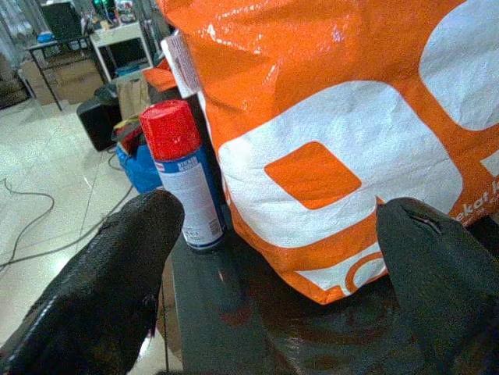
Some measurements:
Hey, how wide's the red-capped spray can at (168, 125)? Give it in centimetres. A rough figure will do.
It's about 6 cm across.

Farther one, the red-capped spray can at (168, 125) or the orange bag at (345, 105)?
The farther one is the red-capped spray can.

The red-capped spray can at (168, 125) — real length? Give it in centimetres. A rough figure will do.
Approximately 20 cm.

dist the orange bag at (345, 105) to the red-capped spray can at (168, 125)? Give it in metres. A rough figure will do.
Around 0.19 m.

